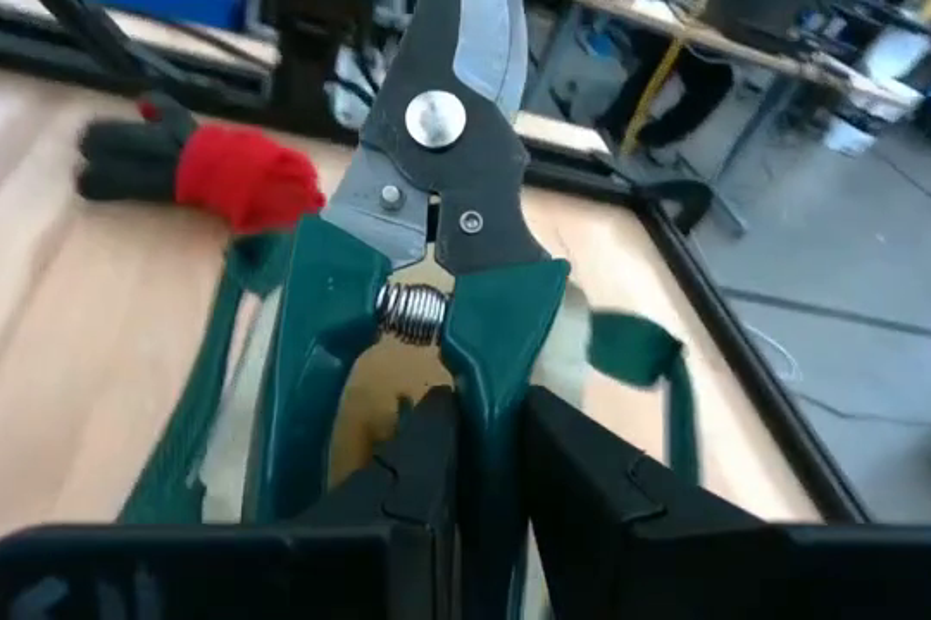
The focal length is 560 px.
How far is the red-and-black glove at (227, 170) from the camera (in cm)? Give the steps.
Real size ~ 14.9 cm
Edges: (82, 137), (320, 191)
Apparent size = sqrt((320 - 82)**2 + (191 - 137)**2) = 244 px
Depth = focal length * real size / apparent size = 560 * 14.9 / 244 = 34.2 cm
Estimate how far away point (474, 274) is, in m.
0.103
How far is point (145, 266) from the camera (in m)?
0.336
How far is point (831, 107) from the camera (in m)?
2.927
